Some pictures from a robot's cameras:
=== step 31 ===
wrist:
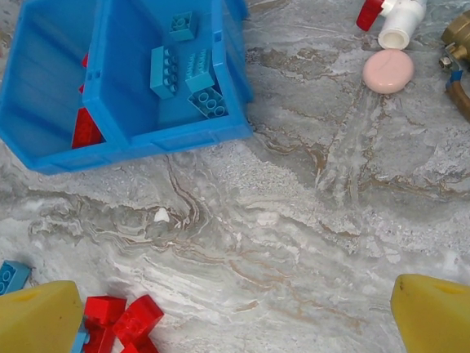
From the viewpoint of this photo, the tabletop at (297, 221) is 33.5 cm away.
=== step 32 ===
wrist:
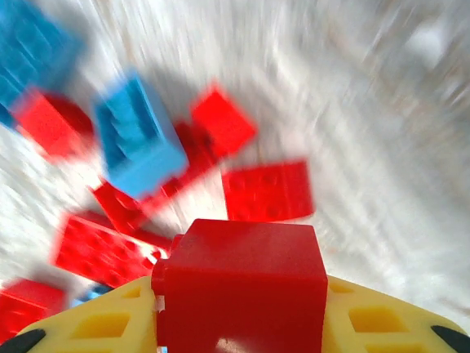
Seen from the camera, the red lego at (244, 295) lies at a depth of 6.9 cm.
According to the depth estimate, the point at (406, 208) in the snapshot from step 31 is 30.3 cm from the camera.
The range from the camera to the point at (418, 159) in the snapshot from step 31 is 31.2 cm.
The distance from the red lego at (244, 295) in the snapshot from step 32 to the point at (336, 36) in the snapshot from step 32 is 15.8 cm.
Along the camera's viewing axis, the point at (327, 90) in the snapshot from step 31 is 36.8 cm out.
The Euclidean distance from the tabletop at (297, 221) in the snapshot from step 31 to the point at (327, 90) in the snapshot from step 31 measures 15.6 cm.
